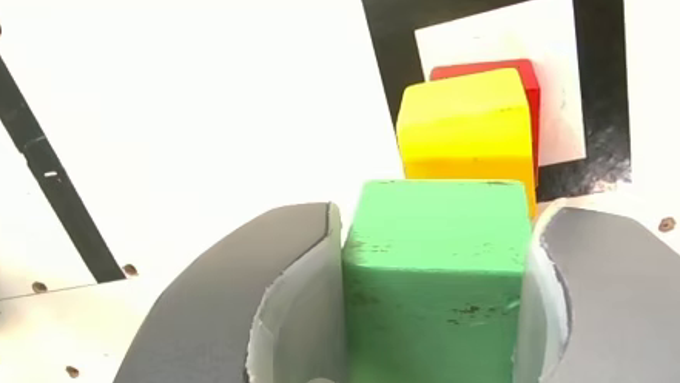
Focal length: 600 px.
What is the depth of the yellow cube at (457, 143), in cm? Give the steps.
Actual span ~ 4.0 cm
Endpoints: (397, 148), (533, 137)
Span in pixels = sqrt((533 - 397)**2 + (148 - 137)**2) = 136 px
Depth = focal length * actual span / span in pixels = 600 * 4.0 / 136 = 17.6 cm
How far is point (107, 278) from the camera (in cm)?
34.5
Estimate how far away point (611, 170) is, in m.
0.264
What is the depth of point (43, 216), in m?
0.328
